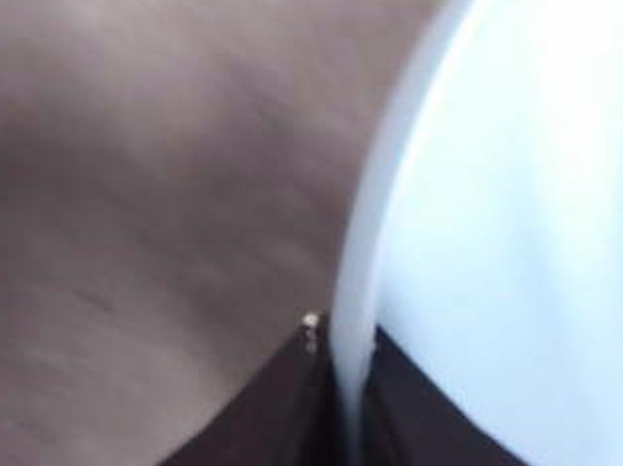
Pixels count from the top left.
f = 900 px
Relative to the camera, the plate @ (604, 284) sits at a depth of 0.176 m.
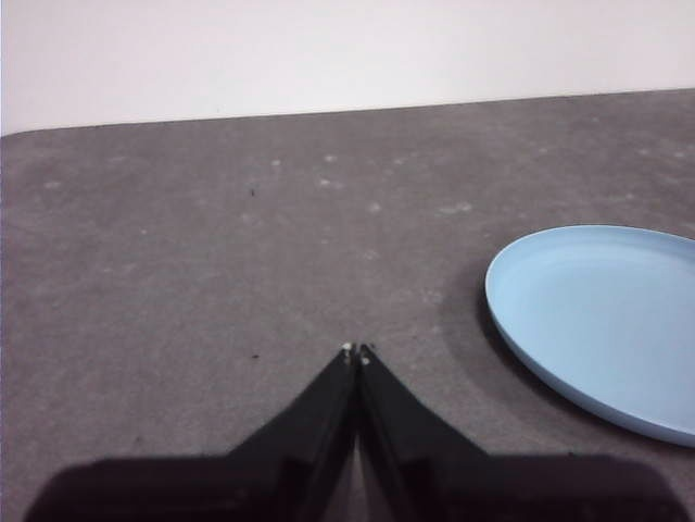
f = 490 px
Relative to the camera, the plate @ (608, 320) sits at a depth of 0.330 m.
